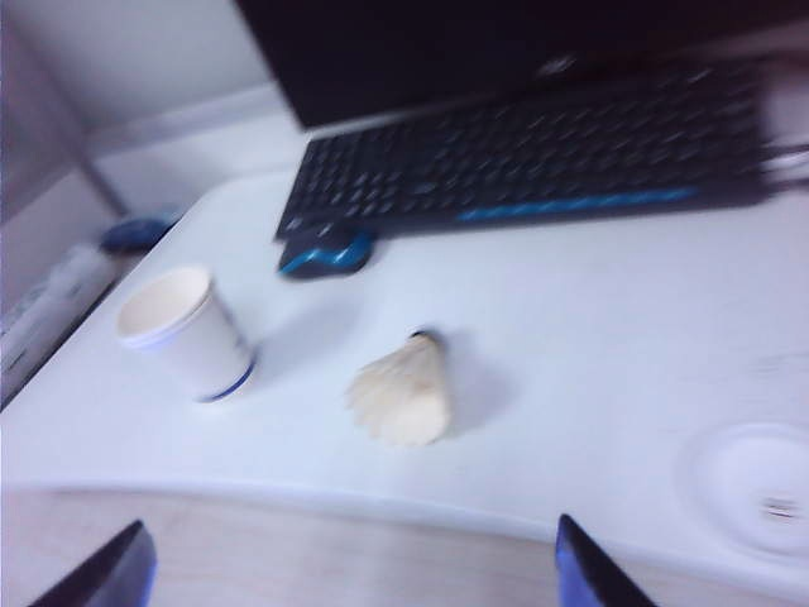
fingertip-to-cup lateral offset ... Left 15.1 cm
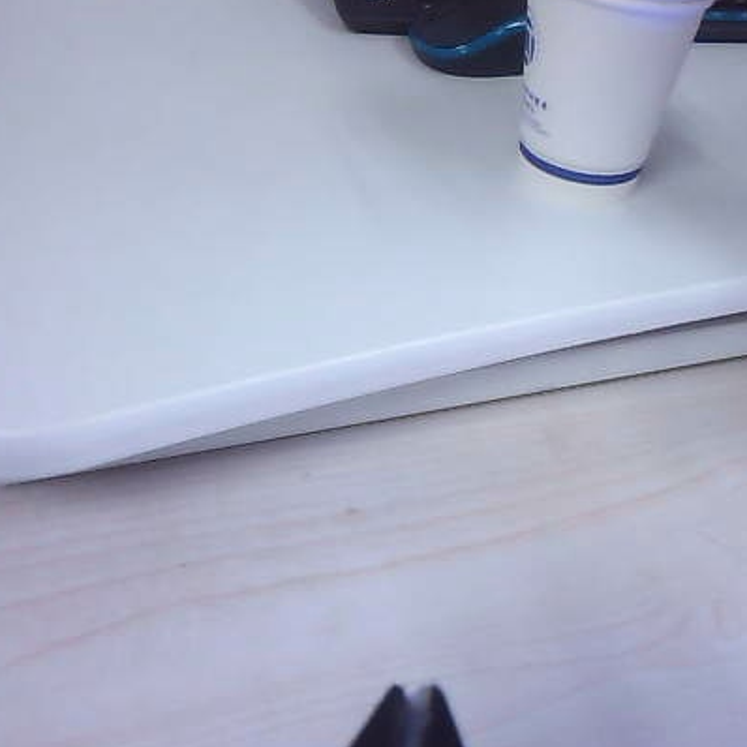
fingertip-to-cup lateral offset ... Right 4.4 cm
